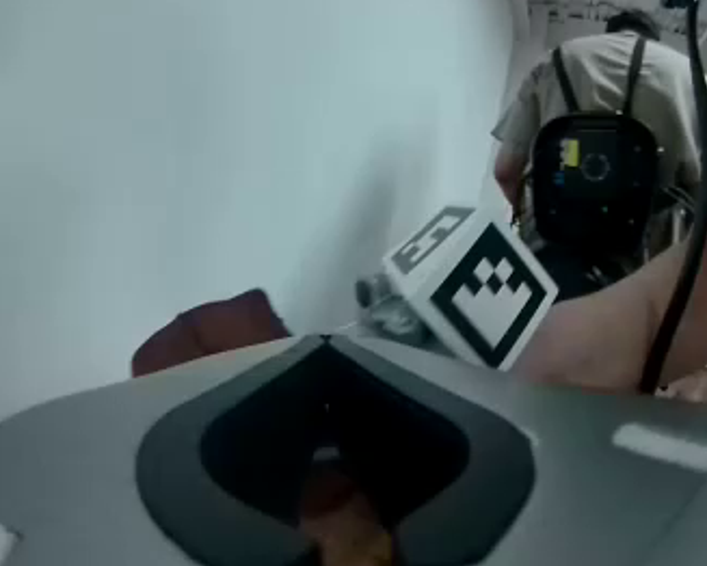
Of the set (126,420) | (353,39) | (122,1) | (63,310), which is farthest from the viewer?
(353,39)

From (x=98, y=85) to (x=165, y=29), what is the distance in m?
0.12

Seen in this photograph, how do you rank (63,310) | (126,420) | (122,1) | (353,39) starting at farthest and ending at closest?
(353,39) > (63,310) > (122,1) > (126,420)

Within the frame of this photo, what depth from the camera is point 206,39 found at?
1.195 feet

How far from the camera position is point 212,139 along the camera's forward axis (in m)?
0.46

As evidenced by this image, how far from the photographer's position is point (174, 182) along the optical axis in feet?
1.45

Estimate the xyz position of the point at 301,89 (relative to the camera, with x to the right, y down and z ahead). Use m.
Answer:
(-0.105, -0.380, 0.563)

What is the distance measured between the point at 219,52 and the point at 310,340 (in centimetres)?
50.2

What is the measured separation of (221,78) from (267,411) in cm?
51.6

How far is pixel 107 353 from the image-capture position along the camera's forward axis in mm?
461

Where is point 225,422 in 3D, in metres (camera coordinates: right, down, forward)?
(-0.029, 0.034, 0.074)

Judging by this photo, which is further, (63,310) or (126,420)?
(63,310)

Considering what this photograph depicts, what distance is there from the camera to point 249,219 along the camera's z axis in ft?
1.98

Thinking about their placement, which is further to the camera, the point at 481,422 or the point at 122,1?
the point at 122,1

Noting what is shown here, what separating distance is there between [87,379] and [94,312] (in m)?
0.12

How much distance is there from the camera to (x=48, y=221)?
12.39 inches

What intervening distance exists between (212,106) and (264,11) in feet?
0.65

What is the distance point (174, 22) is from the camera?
31.3 centimetres

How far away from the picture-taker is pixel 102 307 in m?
0.43

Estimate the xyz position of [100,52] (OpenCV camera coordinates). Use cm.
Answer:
(-31.5, -25.8, 26.5)

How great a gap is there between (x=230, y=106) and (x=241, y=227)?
23.0 centimetres

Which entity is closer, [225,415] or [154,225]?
[225,415]

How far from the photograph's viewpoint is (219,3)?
0.34 meters
